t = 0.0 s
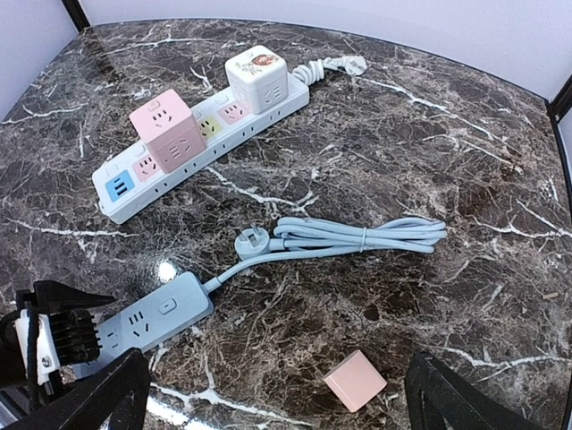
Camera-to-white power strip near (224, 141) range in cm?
The white power strip near (224, 141) lies at roughly 35.5 cm from the camera.

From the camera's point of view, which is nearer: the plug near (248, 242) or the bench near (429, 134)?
Of the plug near (248, 242) and the bench near (429, 134), nearest the camera position is the plug.

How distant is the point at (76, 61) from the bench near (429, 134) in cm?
From the bench near (429, 134) to the point at (76, 61) it is 72.6 cm.

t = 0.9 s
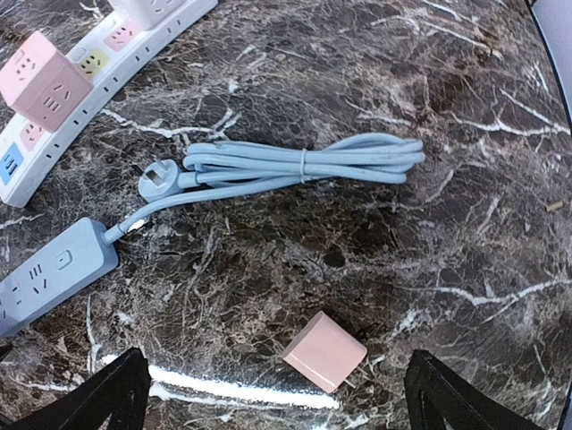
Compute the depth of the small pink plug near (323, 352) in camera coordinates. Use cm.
The camera sees the small pink plug near (323, 352) at a depth of 18.7 cm.

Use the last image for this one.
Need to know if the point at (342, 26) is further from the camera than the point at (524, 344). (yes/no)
Yes.

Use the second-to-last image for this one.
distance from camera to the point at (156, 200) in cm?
The depth of the point at (156, 200) is 35.5 cm.

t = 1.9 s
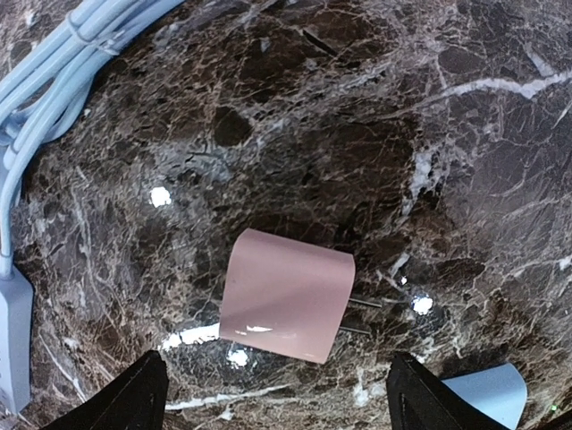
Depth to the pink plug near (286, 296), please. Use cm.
Along the camera's viewing axis, the pink plug near (286, 296) is 9.9 cm out.

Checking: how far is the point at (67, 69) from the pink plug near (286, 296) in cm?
Straight-line distance, the point at (67, 69) to the pink plug near (286, 296): 12.5 cm.

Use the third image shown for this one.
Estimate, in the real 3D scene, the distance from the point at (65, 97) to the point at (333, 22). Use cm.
Taking depth into account, the point at (65, 97) and the point at (333, 22) are 11.6 cm apart.

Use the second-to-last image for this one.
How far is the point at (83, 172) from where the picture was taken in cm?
The distance from the camera to the point at (83, 172) is 24.4 cm.

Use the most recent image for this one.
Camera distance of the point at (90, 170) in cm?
Relative to the camera, the point at (90, 170) sits at a depth of 13.4 cm.

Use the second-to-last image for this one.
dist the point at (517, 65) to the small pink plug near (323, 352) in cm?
The estimated distance from the small pink plug near (323, 352) to the point at (517, 65) is 37.8 cm.

